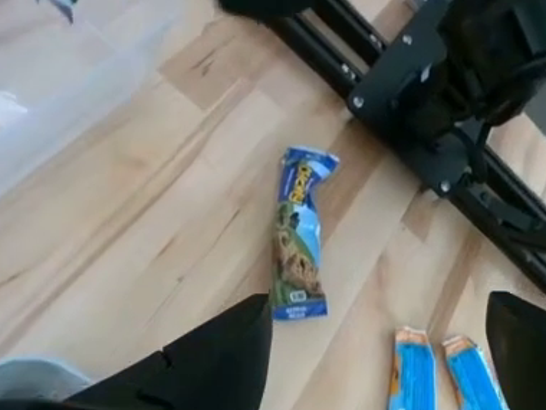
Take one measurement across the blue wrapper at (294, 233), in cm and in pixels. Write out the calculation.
Real span ≈ 3.3 cm
Edges: (274, 232), (320, 235)
Apparent span = sqrt((320 - 274)^2 + (235 - 232)^2) = 46 px
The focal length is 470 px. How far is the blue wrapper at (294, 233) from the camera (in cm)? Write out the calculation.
Distance from the camera = focal length * real span / apparent span = 470 * 3.3 / 46 = 33.7 cm
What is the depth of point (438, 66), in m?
0.37
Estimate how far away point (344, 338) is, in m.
0.35
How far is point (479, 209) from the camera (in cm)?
43.5
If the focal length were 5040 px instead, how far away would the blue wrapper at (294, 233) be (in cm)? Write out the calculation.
Distance from the camera = focal length * real span / apparent span = 5040 * 3.3 / 46 = 361.6 cm
